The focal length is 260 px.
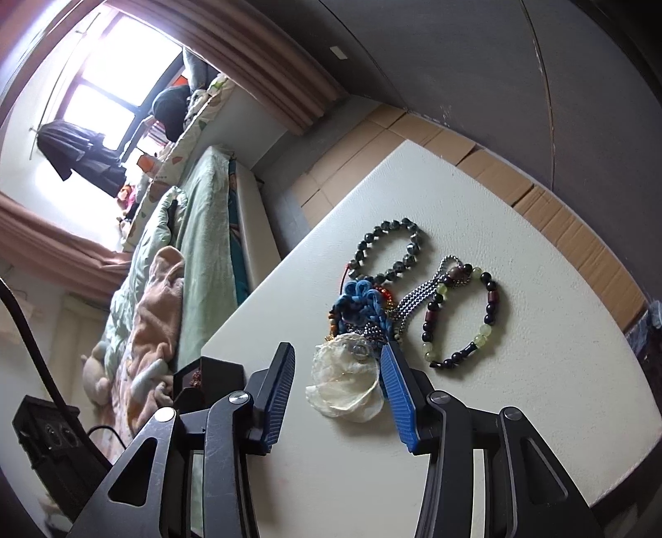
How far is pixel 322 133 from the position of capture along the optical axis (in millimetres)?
1318

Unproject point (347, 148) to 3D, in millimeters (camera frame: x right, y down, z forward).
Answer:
(60, -657, 1105)

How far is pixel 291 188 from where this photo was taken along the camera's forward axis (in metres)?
1.288

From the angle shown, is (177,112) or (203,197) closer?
(203,197)

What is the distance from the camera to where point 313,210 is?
1087 mm

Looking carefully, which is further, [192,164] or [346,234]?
[192,164]

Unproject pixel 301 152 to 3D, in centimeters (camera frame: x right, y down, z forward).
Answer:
(-19.8, -79.8, 137.6)

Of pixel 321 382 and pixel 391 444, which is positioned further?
pixel 321 382

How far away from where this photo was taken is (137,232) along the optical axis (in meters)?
1.495

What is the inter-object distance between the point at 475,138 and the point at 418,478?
0.909m

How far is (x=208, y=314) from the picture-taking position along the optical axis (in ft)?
1.541

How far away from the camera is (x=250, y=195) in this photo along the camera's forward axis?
1144 millimetres

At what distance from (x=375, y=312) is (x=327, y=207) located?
3.029 feet

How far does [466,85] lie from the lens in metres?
0.454

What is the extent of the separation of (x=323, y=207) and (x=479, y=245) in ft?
3.125

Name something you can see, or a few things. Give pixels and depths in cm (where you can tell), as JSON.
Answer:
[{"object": "dark bead bracelet", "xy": [388, 252]}, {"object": "silver chain", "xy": [417, 302]}, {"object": "white translucent pouch", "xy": [344, 380], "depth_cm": 18.3}, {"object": "mixed bead bracelet", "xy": [459, 315]}]

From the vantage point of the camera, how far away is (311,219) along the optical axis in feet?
3.537

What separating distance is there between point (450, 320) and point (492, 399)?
0.064m
